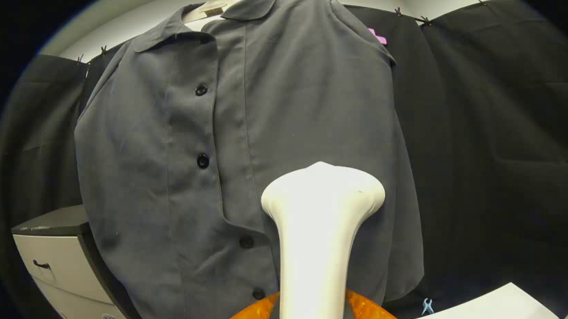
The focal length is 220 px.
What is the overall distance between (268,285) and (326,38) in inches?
14.72

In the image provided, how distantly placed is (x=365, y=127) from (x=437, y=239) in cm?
95.2

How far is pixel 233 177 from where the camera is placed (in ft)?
0.795

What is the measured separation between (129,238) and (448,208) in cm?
111.9

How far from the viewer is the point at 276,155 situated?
0.246 meters

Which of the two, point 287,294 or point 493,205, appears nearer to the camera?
point 287,294

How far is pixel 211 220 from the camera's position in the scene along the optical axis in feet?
0.774

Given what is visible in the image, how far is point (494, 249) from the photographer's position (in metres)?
0.570

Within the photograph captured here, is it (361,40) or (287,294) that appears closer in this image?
(287,294)

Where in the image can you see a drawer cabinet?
(72, 275)

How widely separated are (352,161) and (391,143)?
56 millimetres

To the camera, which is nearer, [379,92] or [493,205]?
[379,92]

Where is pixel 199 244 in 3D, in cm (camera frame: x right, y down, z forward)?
(-10.4, 11.0, 23.5)

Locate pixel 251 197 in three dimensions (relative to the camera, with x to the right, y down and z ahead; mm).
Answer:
(-36, 46, 239)

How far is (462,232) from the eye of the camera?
72.2 centimetres

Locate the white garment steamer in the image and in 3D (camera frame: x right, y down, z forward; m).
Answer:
(315, 275), at (0.015, 0.068, 0.099)

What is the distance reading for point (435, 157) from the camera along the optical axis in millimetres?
860

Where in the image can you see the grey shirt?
(250,144)

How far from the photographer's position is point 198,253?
234 mm

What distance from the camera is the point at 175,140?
0.817 ft
